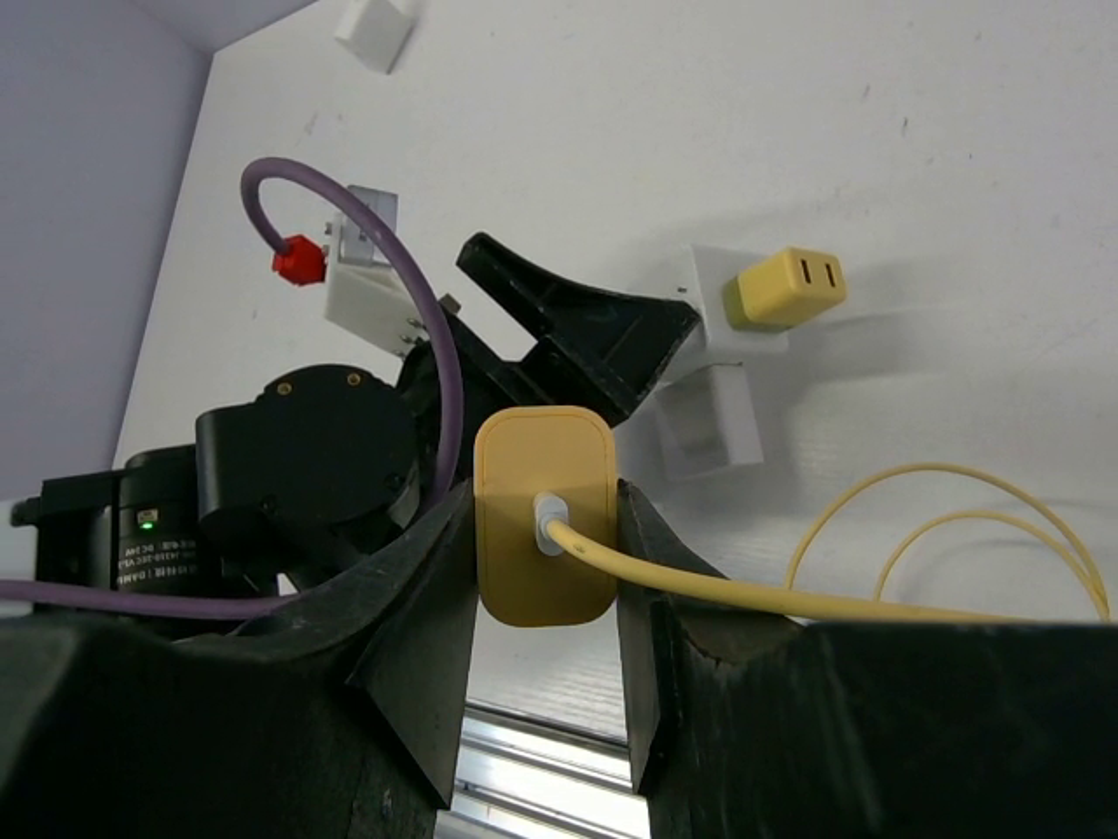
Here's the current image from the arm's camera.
Input: When swapping the yellow plug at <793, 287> and the white socket block at <374, 27>, which object travels toward the right of the frame: the yellow plug or the white socket block at <374, 27>?
Options: the white socket block | the yellow plug
Output: the white socket block
Input: If this photo were cut into a left photo and a right photo, which one, left or right, would the yellow plug mostly fit into?
Options: right | left
Output: right
